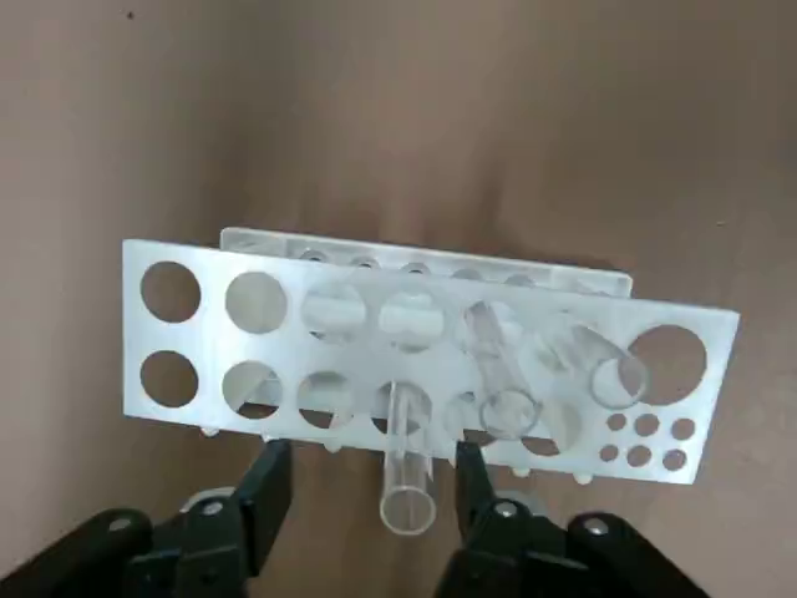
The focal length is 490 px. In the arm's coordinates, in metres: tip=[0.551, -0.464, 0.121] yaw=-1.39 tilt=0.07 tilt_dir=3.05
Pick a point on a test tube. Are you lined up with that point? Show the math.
Test tube: at (407, 510)
Going straight down, the gripper lands at: (378, 441)
Gap right in the image ≈ 0.011 m
Gap up in the image ≈ -0.010 m
Image right, in the arm's axes = (cos(yaw), sin(yaw)) = (cos(-1.39), sin(-1.39)) = (0.180, -0.984)
Image up, in the arm's axes = (-sin(yaw), cos(yaw)) = (0.984, 0.180)
Move = gap right × image right + gap up × image up = 0.011 × (0.180, -0.984) + (-0.010) × (0.984, 0.180) = (-0.008, -0.013) m
Goal = tip + move = (0.551, -0.464) + (-0.008, -0.013) = (0.543, -0.477) m
Length of the move = √((-0.008)² + (-0.013)²) = 0.015 m
Lined up (within 0.02 m)? 0.015 < 0.02, so yes
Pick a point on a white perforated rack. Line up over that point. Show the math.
White perforated rack: at (353, 323)
Going straight down, the gripper lands at: (378, 441)
Gap right in the image ≈ -0.009 m
Gap up in the image ≈ 0.040 m
Image right, in the arm's axes = (cos(yaw), sin(yaw)) = (cos(-1.39), sin(-1.39)) = (0.180, -0.984)
Image up, in the arm's axes = (-sin(yaw), cos(yaw)) = (0.984, 0.180)
Move = gap right × image right + gap up × image up = -0.009 × (0.180, -0.984) + 0.040 × (0.984, 0.180) = (0.038, 0.016) m
Goal = tip + move = (0.551, -0.464) + (0.038, 0.016) = (0.589, -0.448) m
Length of the move = √(0.038² + 0.016²) = 0.041 m
Already lined up (within 0.02 m)? 0.041 ≥ 0.02, so no
